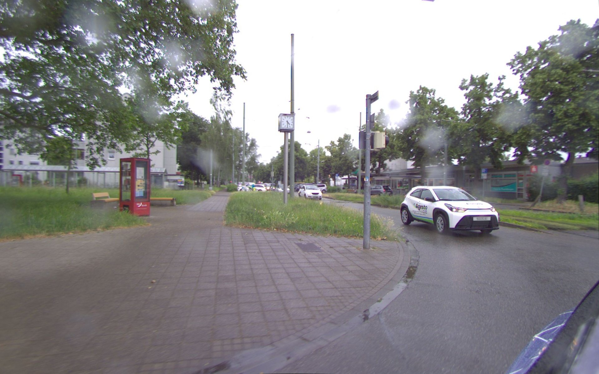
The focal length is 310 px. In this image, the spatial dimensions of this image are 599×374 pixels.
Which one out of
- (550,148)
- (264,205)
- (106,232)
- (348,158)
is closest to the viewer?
(106,232)

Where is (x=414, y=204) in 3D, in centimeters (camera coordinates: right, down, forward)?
(453, 77, 1184)

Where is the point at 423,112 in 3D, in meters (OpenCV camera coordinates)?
(15.36, -8.20, 37.20)

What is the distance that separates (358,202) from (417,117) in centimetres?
1552

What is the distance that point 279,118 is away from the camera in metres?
16.4

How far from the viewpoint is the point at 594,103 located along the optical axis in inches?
743

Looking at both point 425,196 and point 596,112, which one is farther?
point 596,112

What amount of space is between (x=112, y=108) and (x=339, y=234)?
15.4 metres

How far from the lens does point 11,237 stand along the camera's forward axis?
722cm

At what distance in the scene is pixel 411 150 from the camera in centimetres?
3804

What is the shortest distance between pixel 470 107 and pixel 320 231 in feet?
86.3

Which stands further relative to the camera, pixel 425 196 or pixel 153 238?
pixel 425 196

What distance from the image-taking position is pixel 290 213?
11.6 meters

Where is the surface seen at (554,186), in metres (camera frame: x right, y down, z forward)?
(22.73, 0.23, 27.15)

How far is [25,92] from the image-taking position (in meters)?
14.2

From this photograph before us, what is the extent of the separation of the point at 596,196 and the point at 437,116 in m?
16.0

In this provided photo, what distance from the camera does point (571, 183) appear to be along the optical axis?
25.9 m

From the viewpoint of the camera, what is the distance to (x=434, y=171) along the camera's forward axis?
44.9 m

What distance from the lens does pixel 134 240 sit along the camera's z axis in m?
7.63

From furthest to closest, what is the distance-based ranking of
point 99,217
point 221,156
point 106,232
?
point 221,156, point 99,217, point 106,232

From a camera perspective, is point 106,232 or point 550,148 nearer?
point 106,232

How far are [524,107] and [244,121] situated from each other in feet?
96.5

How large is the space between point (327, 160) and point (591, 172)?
44777 millimetres
